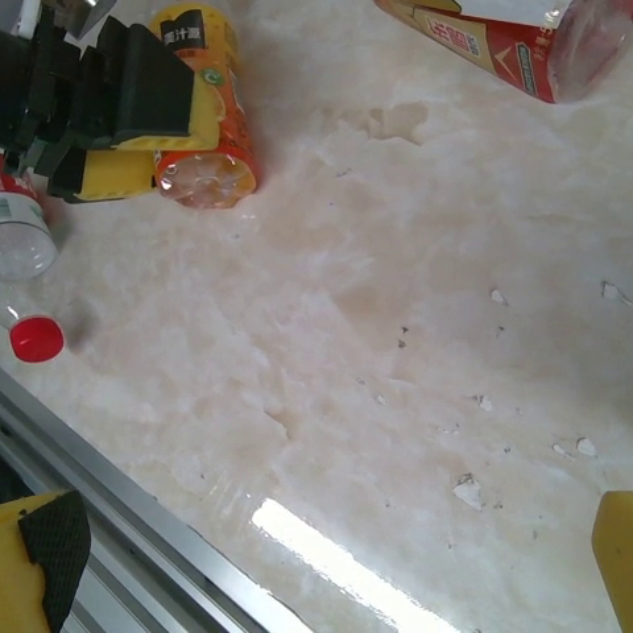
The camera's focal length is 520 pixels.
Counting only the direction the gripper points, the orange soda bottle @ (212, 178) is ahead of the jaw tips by 26 centimetres.
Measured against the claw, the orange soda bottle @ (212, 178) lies left.
